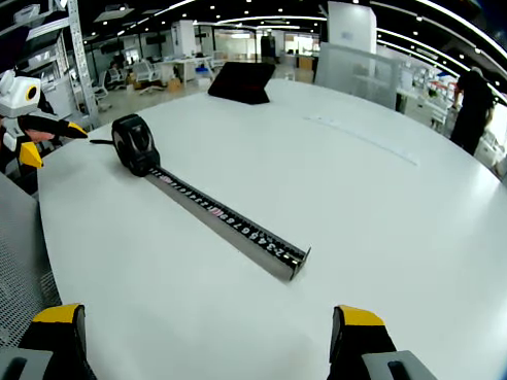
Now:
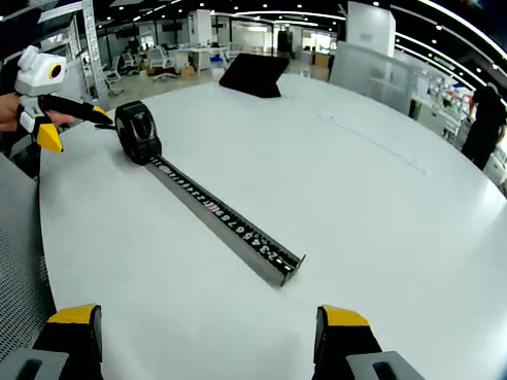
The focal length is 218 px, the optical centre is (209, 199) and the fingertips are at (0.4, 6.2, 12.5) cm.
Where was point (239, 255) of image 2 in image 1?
[246, 255]
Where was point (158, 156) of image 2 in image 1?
[157, 166]
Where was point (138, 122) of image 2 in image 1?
[136, 134]
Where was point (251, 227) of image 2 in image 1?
[256, 227]
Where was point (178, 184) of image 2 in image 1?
[181, 193]
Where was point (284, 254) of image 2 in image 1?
[290, 249]
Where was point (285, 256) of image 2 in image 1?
[292, 252]
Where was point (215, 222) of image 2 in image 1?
[221, 226]
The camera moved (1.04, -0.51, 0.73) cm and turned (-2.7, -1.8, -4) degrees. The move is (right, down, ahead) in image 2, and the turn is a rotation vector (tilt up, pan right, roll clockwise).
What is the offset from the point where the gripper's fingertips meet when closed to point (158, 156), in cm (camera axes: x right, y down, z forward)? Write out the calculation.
Match in image 1: (157, 166)
Lens distortion: small
Corrected for the turn = (157, 166) rotated by (2.7, 1.8, 4) degrees = (167, 152)
Shift in x = 167 - 158 = 9 px, too small to triangulate
Depth ~ 30.2 cm
Right of the camera ~ -7.4 cm
Down from the camera ~ -6.2 cm
Offset = (right, down, depth) - fingertips = (-7.4, -6.2, 30.2) - (0.4, 6.2, 12.5) = (-7.8, -12.4, 17.7) cm
Between the fingers? no
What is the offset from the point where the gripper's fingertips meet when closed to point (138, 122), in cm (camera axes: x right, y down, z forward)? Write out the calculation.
Match in image 1: (136, 134)
Lens distortion: small
Corrected for the turn = (136, 134) rotated by (2.7, 1.8, 4) degrees = (148, 119)
Shift in x = 148 - 138 = 10 px
Pixels from centre = 148 - 209 = -61 px
Depth = (focal length * move right - pixels from centre * move ahead) / shift = (218 * 1.04 - (-61) * 0.73) / 10 = (226.72 - (-44.53)) / 10 = 271.25 / 10 = 27.1 cm
Right of the camera ~ -9.7 cm
Down from the camera ~ -10.5 cm
Offset = (right, down, depth) - fingertips = (-9.7, -10.5, 27.1) - (0.4, 6.2, 12.5) = (-10.1, -16.7, 14.6) cm
Between the fingers? no
